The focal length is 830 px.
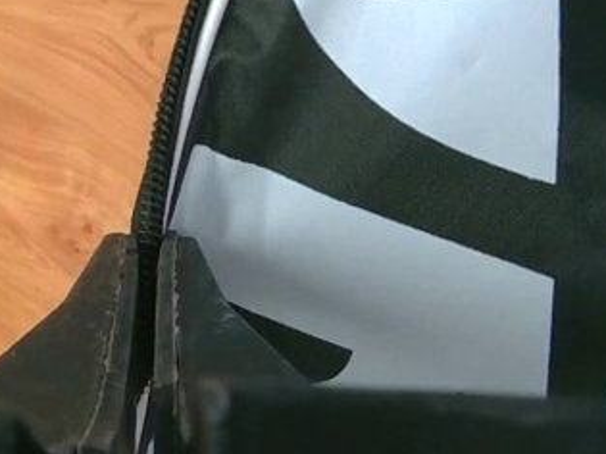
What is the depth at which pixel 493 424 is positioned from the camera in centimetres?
3.7

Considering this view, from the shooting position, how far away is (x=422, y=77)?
148mm

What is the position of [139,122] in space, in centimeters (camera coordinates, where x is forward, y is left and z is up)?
(37.5, 7.6, 4.9)

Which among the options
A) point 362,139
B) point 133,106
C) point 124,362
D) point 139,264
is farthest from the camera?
point 133,106

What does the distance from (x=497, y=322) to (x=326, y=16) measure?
6.6cm

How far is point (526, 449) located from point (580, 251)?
13.2 centimetres

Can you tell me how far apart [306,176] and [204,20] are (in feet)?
0.114

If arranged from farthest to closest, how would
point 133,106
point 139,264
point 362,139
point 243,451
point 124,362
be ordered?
point 133,106 > point 362,139 > point 139,264 > point 124,362 > point 243,451

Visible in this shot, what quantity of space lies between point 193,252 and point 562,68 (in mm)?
71

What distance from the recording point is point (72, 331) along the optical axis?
0.315 feet

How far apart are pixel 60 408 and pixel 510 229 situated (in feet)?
0.345

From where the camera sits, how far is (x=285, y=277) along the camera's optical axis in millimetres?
156

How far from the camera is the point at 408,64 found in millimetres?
147

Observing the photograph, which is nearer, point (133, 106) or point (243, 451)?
point (243, 451)

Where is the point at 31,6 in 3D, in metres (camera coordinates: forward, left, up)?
(0.405, 0.140, 0.114)

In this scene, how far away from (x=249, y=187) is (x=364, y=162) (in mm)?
21

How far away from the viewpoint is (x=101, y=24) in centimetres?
39.0

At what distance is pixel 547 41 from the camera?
0.147 meters

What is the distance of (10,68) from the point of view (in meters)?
0.405

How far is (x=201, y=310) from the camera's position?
105 mm

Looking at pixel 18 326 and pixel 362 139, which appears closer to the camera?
pixel 362 139

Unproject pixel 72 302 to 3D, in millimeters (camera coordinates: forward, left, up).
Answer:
(106, 30, -10)

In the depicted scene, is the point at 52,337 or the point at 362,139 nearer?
the point at 52,337
